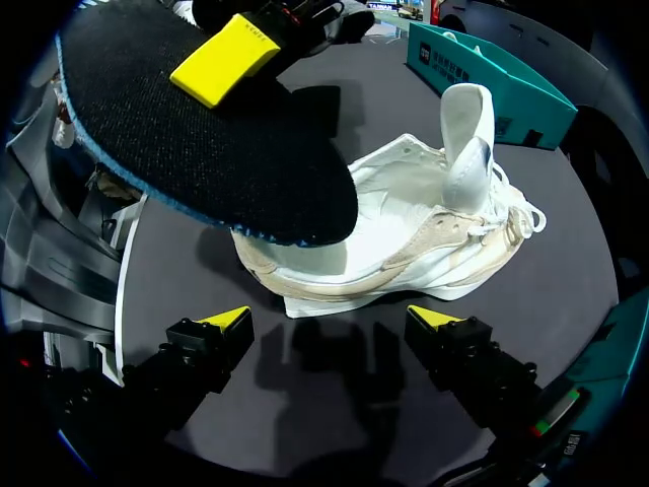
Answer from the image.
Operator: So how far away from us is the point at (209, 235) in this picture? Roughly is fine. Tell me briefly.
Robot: About 243 mm from the camera.
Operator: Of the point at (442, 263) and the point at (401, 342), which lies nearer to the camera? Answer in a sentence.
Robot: The point at (442, 263) sits closer.
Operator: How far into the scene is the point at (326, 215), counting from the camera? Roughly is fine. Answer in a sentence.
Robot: It's 86 mm away.
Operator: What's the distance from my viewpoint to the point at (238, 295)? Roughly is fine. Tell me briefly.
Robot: 205 mm, roughly.
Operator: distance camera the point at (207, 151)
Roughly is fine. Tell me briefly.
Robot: About 51 mm from the camera.
